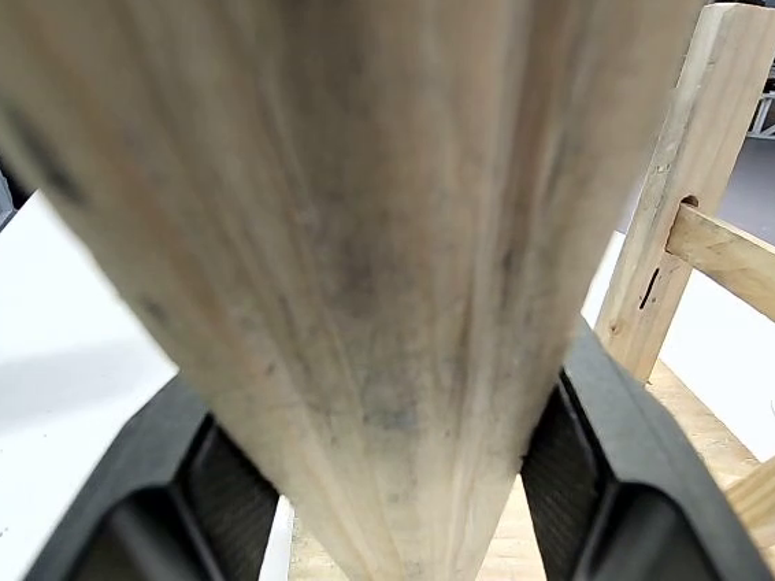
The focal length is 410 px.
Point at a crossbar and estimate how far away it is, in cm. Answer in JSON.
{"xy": [737, 267], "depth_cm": 18.5}
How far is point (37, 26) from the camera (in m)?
0.033
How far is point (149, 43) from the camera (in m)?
0.034
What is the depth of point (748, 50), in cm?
18.0
